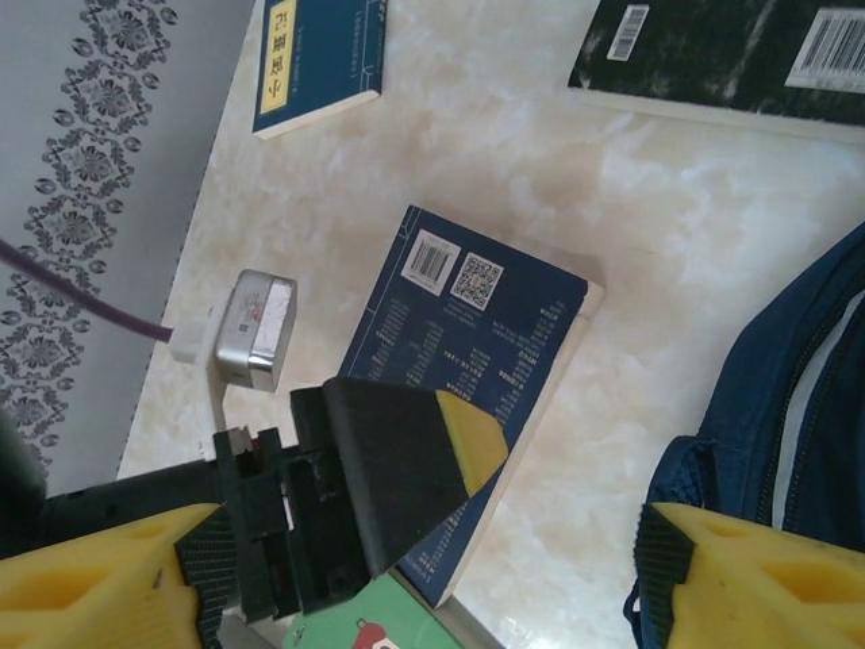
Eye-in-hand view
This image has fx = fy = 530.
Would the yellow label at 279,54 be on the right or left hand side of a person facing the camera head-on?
right
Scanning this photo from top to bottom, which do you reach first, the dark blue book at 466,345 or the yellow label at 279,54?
the yellow label
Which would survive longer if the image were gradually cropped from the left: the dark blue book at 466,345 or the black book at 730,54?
the black book
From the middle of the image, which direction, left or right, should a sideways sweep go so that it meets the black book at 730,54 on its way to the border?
right
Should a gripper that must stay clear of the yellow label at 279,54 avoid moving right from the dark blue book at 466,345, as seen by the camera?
no
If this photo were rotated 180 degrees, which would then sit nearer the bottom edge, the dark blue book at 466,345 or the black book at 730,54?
the black book
